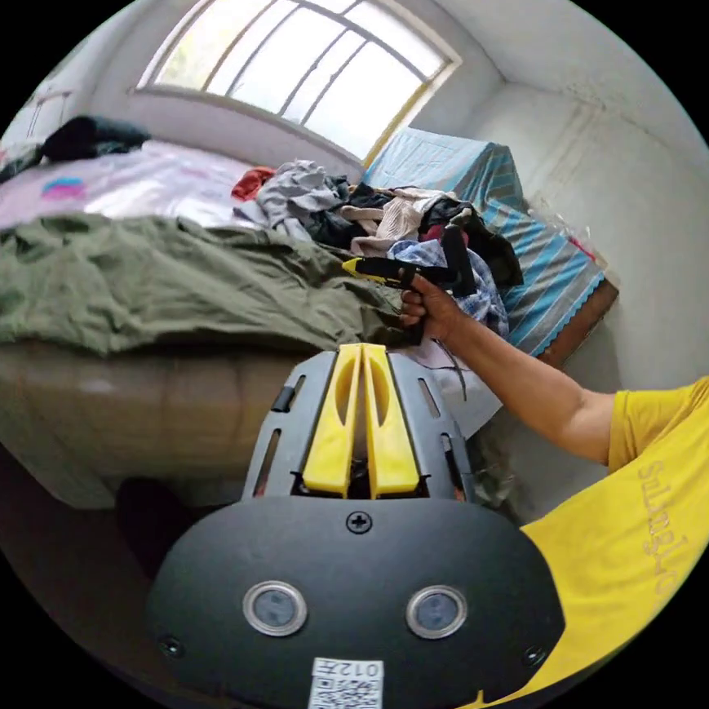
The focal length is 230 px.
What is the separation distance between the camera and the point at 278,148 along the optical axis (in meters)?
1.567

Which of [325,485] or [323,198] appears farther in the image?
[323,198]

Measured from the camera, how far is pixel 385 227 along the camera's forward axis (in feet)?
2.753

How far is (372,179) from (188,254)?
2.231 m

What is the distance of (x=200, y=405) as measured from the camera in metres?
0.178

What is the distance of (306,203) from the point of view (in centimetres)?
62.7

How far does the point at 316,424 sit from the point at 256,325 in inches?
6.75

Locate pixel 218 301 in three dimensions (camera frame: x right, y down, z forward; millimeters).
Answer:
(-142, -55, 211)

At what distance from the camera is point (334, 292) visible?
38.5cm

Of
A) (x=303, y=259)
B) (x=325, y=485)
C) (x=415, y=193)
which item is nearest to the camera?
(x=325, y=485)

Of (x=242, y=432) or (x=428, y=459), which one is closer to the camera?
(x=428, y=459)

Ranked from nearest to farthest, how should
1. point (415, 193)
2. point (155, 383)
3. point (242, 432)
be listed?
point (155, 383) < point (242, 432) < point (415, 193)

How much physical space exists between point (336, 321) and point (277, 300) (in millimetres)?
84

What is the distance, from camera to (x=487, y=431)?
47.41 inches

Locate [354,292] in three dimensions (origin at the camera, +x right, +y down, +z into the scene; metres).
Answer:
(0.000, -0.115, 0.417)

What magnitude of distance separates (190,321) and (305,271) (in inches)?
10.49

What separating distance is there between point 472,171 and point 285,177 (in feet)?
3.773

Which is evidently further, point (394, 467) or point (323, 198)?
point (323, 198)

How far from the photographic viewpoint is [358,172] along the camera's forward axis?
1949 millimetres

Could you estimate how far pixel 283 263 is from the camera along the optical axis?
1.286 feet

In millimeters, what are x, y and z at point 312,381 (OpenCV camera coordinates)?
(-18, 11, 96)

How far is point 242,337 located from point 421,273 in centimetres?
25.3

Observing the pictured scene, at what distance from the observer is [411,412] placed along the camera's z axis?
0.275ft
